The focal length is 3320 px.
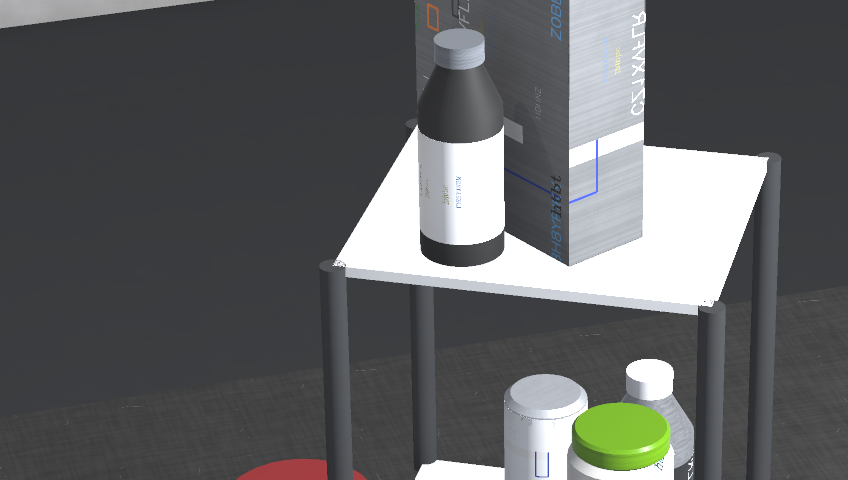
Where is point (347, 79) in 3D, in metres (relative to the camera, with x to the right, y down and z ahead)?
(-0.106, -0.222, 4.582)

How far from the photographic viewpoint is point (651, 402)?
2102 mm

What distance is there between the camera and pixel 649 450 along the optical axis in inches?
80.13

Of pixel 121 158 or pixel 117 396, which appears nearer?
pixel 117 396

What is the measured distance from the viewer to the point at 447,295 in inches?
158.58

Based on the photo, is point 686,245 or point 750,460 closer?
point 686,245

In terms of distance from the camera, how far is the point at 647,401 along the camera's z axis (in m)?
2.10

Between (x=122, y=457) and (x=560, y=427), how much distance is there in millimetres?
374

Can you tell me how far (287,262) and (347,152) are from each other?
0.31 m

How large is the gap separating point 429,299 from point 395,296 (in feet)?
5.92

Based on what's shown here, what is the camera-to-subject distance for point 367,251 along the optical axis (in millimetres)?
2015

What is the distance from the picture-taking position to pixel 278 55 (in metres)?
4.66

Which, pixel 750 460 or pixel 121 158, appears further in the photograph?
pixel 121 158

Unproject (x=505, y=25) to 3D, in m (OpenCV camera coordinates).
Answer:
(0.048, -0.127, 1.967)

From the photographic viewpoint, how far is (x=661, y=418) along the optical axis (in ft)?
6.77

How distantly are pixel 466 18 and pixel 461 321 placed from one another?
198.8cm

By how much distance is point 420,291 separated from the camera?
2.22 meters
